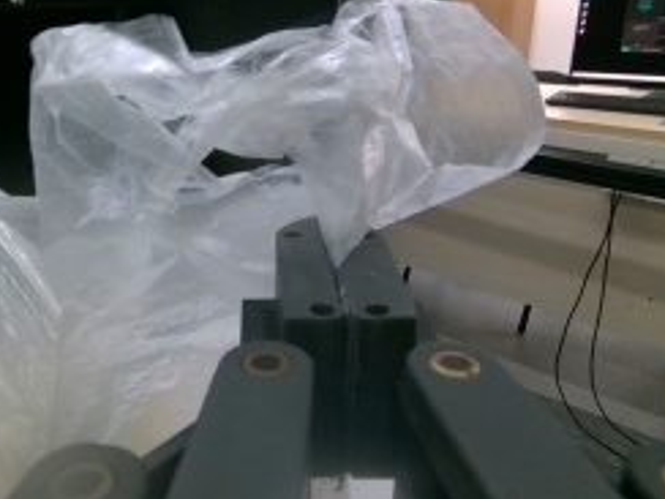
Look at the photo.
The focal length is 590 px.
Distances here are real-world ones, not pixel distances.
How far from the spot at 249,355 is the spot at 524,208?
~1.59 m.

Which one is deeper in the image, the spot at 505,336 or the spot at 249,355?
The spot at 505,336.

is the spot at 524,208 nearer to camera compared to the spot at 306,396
No.

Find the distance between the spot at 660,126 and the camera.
~1.37 m.

